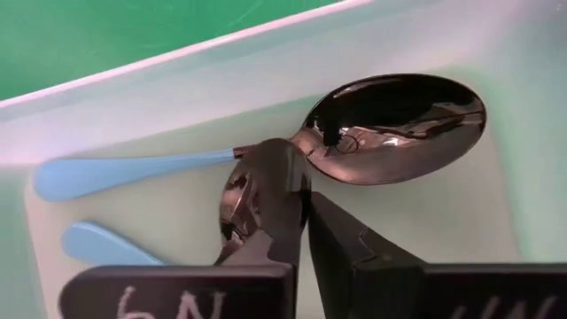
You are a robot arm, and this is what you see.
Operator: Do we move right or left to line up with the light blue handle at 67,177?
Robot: From what I can see, left.
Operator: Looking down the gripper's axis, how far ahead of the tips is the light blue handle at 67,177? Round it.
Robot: 4 cm.
